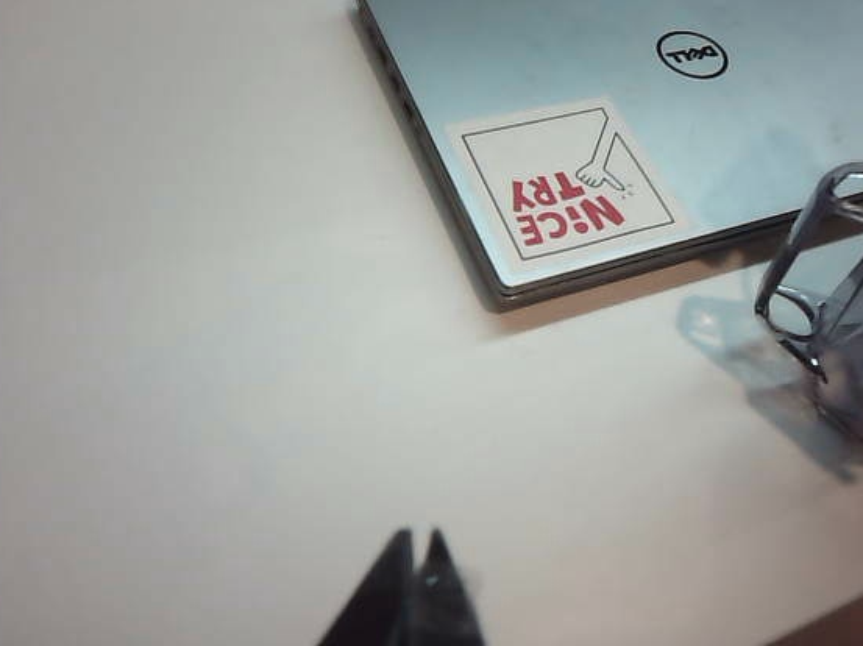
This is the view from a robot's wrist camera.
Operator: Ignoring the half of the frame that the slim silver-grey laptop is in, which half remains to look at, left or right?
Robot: Left.
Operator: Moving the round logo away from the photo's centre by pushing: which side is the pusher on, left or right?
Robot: Left.
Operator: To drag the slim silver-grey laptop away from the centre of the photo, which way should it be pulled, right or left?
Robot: Right.
